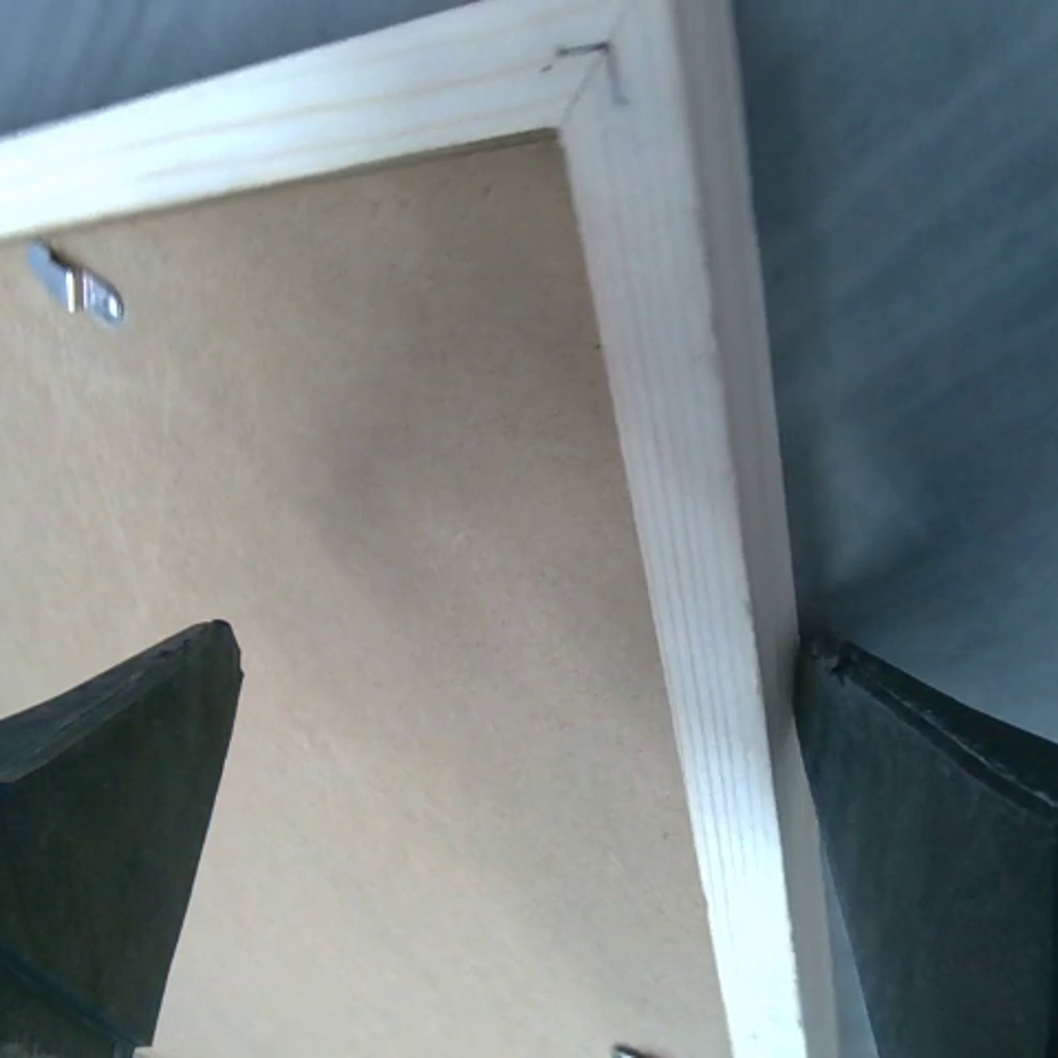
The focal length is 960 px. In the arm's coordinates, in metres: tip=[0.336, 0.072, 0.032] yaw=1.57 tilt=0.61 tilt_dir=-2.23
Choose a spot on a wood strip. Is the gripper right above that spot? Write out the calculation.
Wood strip: pixel (655, 120)
Where the gripper would land: (558, 607)
Offset right in the image: about 0.016 m
Offset up in the image: about 0.078 m
Image right, in the arm's axes = (cos(yaw), sin(yaw)) = (cos(1.57), sin(1.57)) = (0.001, 1.000)
Image up, in the arm's axes = (-sin(yaw), cos(yaw)) = (-1.000, 0.001)
Move = offset right * image right + offset up * image up = 0.016 * (0.001, 1.000) + 0.078 * (-1.000, 0.001) = (-0.078, 0.016) m
Target = tip + move = (0.336, 0.072) + (-0.078, 0.016) = (0.258, 0.088) m
Length of the move = sqrt((-0.078)^2 + 0.016^2) = 0.080 m
Lined up (within 0.02 m)? 0.080 >= 0.02, so no
